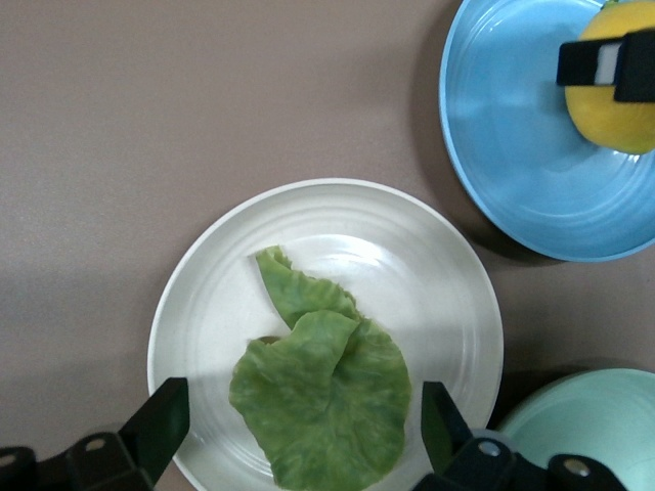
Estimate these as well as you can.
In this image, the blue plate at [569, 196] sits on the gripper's right.
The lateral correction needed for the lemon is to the right.
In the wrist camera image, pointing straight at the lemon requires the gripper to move up.
